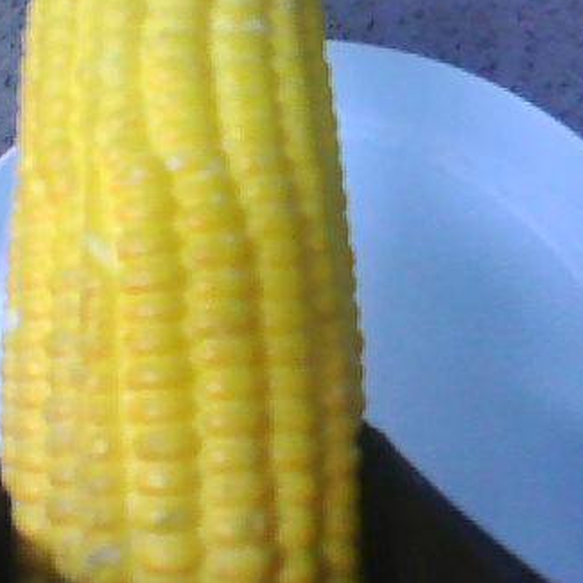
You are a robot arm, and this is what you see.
<question>How far ahead along the tool axis is the plate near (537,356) from the TCP?</question>
<answer>69mm</answer>
<question>Looking through the gripper camera, what's the vertical distance between the gripper's aim line and the corn?</question>
<answer>38mm up</answer>
<question>Which direction and how far sideways to align the fingertips with the corn?</question>
<answer>2mm left</answer>
